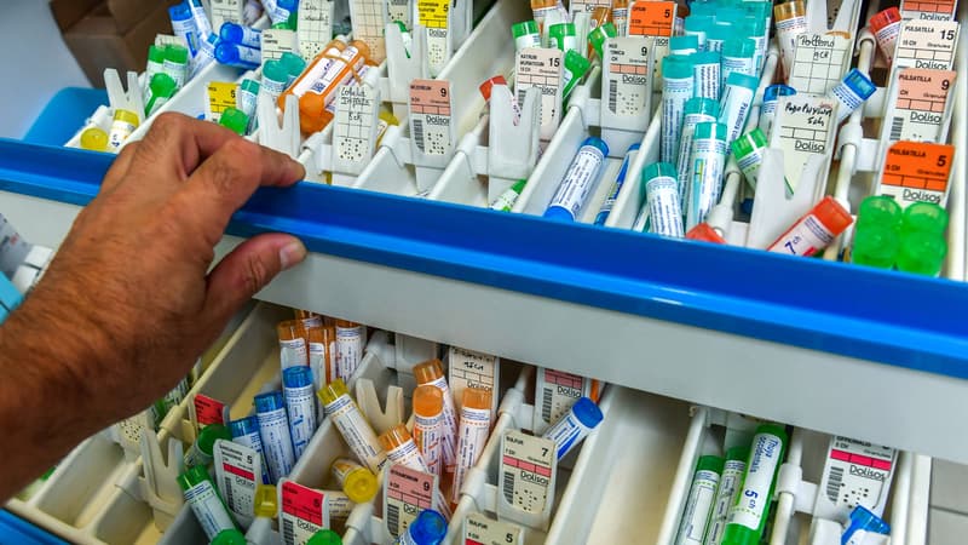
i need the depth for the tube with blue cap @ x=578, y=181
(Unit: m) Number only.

0.724

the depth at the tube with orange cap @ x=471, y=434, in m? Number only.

0.701

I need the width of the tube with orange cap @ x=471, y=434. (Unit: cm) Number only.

1.6

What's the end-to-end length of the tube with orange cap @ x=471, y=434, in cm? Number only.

6.7

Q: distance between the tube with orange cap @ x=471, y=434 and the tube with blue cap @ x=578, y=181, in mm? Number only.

159

